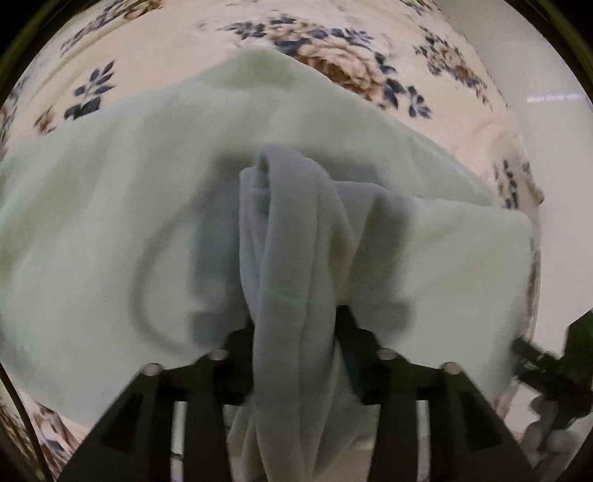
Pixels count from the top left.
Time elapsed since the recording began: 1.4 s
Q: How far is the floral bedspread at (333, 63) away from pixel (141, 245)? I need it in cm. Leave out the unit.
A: 22.6
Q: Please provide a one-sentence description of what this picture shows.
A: A black gripper, seen from above, pinches a raised fold of pale grey-green fabric that lies on a cream floral cloth, while part of another dark device is visible at the right edge.
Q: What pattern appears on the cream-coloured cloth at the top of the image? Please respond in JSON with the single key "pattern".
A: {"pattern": "floral"}
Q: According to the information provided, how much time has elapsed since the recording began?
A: The elapsed time is 1.4 s.
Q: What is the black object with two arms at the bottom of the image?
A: It is a two-fingered gripper.
